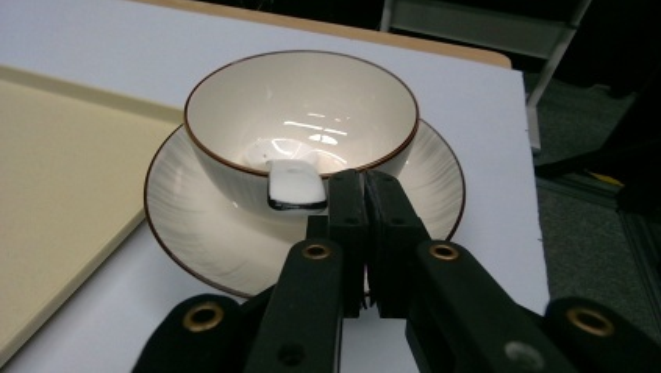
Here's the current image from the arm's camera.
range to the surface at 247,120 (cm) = 20
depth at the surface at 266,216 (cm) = 15
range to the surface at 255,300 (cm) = 7
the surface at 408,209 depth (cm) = 8
